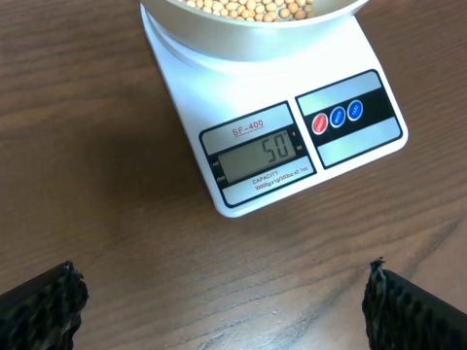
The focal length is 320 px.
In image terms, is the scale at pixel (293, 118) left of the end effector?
No.
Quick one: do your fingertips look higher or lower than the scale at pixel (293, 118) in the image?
Lower.
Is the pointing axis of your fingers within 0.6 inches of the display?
No.
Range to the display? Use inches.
~9 inches.
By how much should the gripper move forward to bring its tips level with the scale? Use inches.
~6 inches.
